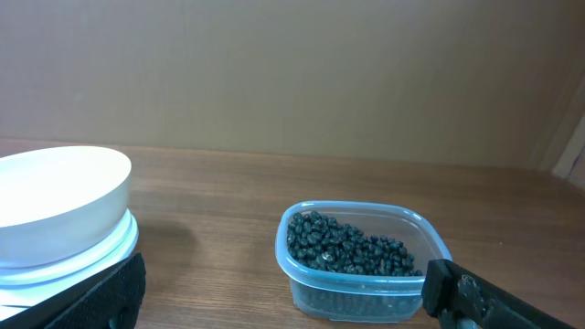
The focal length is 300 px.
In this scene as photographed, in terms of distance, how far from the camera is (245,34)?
0.543 metres

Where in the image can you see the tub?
(360, 273)

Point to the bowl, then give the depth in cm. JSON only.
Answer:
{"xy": [55, 186], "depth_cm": 36.4}

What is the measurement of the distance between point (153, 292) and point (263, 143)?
0.385 meters

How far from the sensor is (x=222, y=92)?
0.591 meters

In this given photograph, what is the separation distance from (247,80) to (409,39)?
31.0 centimetres

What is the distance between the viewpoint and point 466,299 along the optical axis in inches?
3.03

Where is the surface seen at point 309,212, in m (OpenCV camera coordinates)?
(0.022, 0.054, 0.331)

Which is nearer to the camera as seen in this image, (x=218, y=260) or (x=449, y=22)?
(x=218, y=260)

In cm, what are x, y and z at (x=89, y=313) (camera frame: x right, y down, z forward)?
(-4.8, 3.5, 7.0)

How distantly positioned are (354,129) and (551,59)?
1.244 feet

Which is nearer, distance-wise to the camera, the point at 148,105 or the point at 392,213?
the point at 392,213

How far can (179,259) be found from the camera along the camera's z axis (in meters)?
0.349

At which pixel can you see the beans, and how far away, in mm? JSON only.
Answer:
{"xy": [347, 246], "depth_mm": 300}

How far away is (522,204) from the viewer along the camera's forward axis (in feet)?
1.655

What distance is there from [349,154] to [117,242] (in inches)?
18.22

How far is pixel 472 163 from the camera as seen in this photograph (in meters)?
0.639

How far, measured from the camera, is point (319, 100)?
59.2 cm

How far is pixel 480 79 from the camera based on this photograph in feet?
1.850
